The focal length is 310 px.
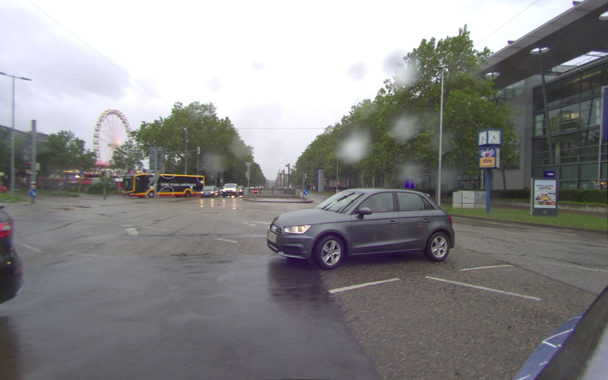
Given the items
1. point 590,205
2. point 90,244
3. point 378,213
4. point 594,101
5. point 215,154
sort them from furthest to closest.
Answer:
point 215,154 → point 594,101 → point 590,205 → point 90,244 → point 378,213

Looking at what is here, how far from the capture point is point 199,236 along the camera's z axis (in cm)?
833

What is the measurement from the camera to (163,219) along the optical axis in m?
11.9

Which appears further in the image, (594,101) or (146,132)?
(146,132)

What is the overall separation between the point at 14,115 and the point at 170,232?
28.1 m

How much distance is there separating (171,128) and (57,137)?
15818mm

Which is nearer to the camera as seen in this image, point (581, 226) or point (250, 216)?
point (250, 216)

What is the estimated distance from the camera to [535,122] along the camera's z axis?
153 feet

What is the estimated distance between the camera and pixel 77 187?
51579mm

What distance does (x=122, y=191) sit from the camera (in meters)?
40.7

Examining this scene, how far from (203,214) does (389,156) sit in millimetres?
24594

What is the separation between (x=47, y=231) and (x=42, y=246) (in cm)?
268

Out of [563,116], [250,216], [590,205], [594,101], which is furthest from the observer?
[563,116]

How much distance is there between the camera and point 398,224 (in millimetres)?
5892

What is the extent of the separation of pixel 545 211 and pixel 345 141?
40260 millimetres

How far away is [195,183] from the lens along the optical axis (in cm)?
4840

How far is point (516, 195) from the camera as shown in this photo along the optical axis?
3409cm

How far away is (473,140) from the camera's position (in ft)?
97.2

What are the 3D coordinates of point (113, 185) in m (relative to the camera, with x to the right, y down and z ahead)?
(-30.27, -0.11, 50.92)

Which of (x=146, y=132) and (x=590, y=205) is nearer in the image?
(x=590, y=205)

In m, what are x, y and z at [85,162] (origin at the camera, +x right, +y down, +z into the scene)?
(-36.72, -3.94, 53.92)

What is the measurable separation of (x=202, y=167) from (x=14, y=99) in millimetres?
45000

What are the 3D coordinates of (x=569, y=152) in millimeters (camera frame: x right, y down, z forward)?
(40607, -4982, 47374)
